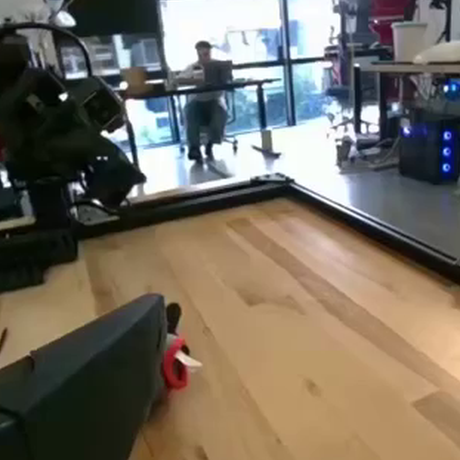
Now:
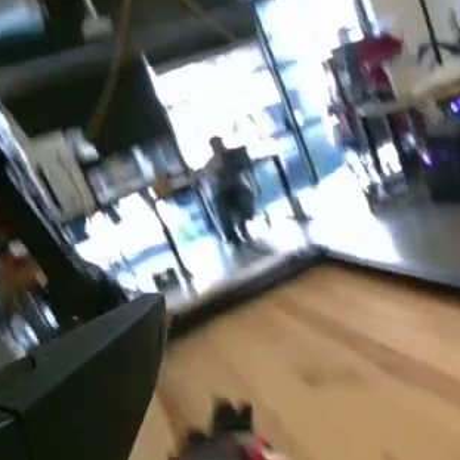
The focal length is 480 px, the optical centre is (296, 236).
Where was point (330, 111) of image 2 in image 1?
[327, 53]
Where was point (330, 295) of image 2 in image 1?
[286, 226]
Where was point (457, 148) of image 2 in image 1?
[438, 128]
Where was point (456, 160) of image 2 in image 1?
[433, 139]
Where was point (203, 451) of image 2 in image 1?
hidden
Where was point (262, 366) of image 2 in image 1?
[203, 275]
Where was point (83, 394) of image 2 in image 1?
on the gripper
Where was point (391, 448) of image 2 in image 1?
[314, 377]
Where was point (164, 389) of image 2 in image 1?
[97, 274]
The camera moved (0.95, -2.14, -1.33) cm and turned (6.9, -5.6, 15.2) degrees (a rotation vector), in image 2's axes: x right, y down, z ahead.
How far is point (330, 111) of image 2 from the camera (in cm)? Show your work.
Same point in image 1: (327, 53)
Lens distortion: small
Corrected for the turn = (327, 53) rotated by (-6.9, 5.6, -15.2) degrees = (332, 107)
Shift in y = 107 - 111 = -4 px, too small to triangulate
Estimated depth ≈ 412.7 cm
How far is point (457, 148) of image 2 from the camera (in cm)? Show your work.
Same point in image 1: (438, 128)
Lens distortion: small
Corrected for the turn = (438, 128) rotated by (-6.9, 5.6, -15.2) degrees = (460, 145)
Shift in x = 460 - 457 = 3 px, too small to triangulate
Estimated depth ≈ 321.7 cm
